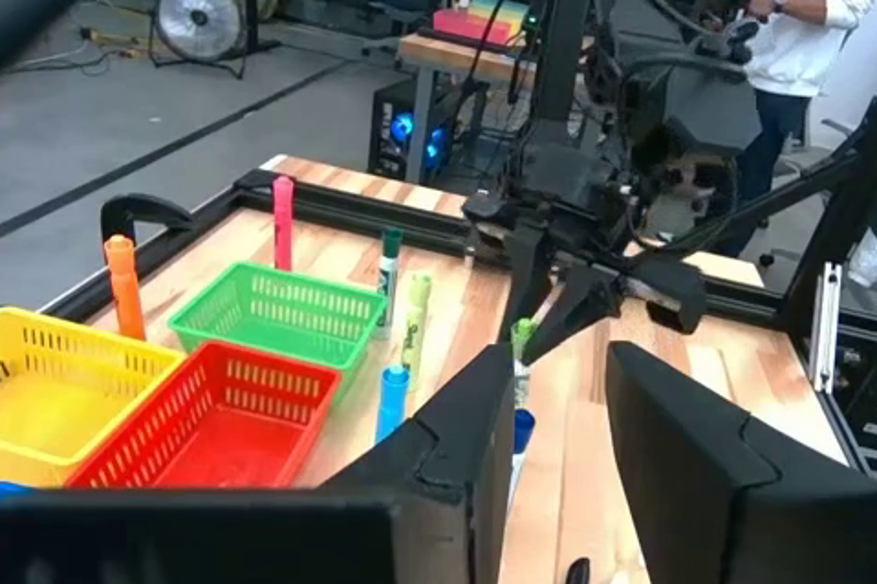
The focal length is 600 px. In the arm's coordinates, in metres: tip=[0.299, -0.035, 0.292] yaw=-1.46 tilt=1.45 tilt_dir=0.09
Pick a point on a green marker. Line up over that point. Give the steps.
Green marker: at (526, 326)
Where the gripper would land: below the image
Offset right in the image ≈ 0.022 m
Offset up in the image ≈ 0.250 m
Image right, in the arm's axes = (cos(yaw), sin(yaw)) = (cos(-1.46), sin(-1.46)) = (0.111, -0.994)
Image up, in the arm's axes = (-sin(yaw), cos(yaw)) = (0.994, 0.111)
Move = offset right × image right + offset up × image up = 0.022 × (0.111, -0.994) + 0.250 × (0.994, 0.111) = (0.251, 0.006) m
Target = tip + move = (0.299, -0.035) + (0.251, 0.006) = (0.550, -0.029) m
Length of the move = √(0.251² + 0.006²) = 0.251 m
Already lined up (within 0.02 m)? 0.251 ≥ 0.02, so no
